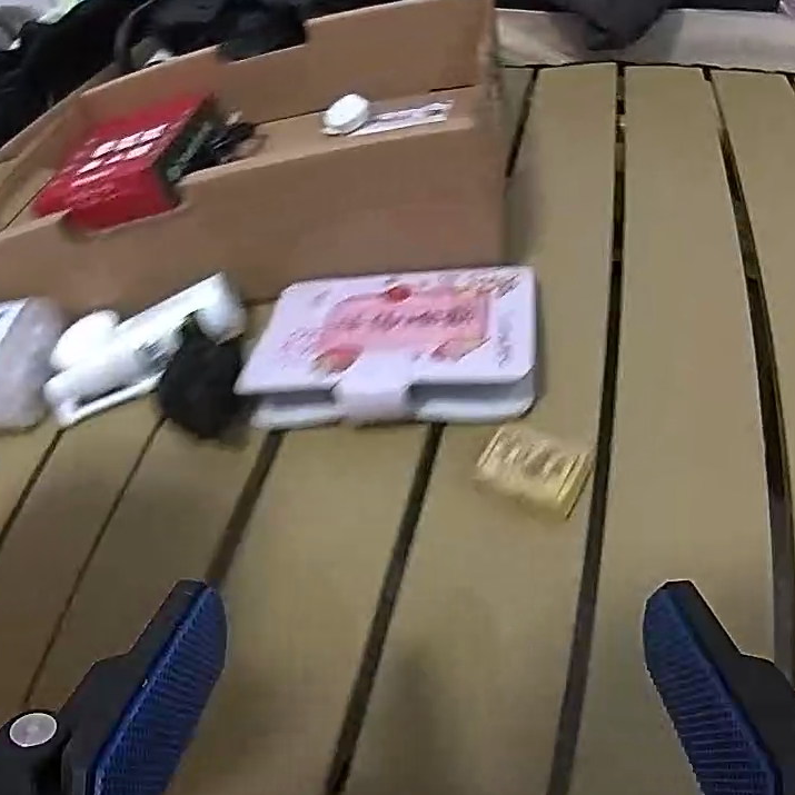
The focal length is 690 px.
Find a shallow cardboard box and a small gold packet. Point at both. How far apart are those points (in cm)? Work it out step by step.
Shallow cardboard box: pixel (308, 207), depth ~ 25.6 cm
Small gold packet: pixel (536, 468), depth ~ 20.5 cm
Difference in the image plane ~ 12.5 cm
Depth difference = 25.6 - 20.5 = 5.1 cm
Total distance = sqrt(difference in the image plane**2 + depth difference**2) = sqrt(12.5**2 + 5.1**2) = 13.5 cm
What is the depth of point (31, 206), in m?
0.379
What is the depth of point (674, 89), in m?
0.374
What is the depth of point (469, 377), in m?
0.218
